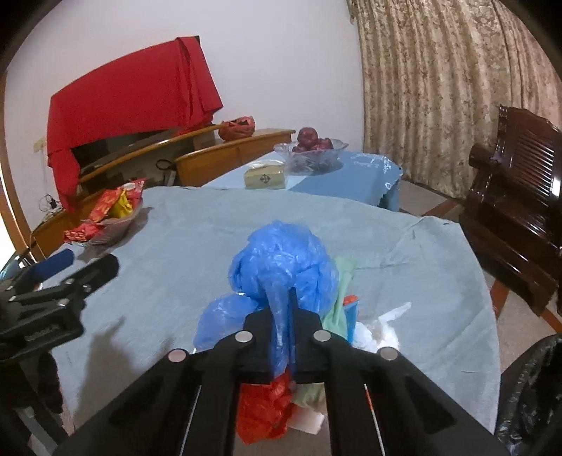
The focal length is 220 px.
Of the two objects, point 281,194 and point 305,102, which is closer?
point 281,194

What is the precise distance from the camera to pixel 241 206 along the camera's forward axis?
0.522 metres

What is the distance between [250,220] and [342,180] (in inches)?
13.11

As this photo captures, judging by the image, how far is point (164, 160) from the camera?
135.2 centimetres

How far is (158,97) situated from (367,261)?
4.557 feet

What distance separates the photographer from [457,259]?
266 millimetres

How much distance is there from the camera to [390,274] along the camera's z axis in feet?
0.920

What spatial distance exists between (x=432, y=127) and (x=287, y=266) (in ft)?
7.147

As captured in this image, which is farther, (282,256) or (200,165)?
(200,165)

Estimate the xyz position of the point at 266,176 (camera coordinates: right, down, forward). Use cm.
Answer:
(-4.1, -17.6, 59.0)

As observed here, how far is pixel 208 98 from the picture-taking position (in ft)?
3.465

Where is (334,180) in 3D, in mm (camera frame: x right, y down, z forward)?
(165, -181, 633)

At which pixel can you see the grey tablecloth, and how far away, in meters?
[218, 225], 0.462 meters

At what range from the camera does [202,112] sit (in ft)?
3.447

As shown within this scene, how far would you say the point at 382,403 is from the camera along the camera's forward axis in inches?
2.01

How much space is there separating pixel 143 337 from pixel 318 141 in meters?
0.732

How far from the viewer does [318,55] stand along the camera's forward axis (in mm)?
1495
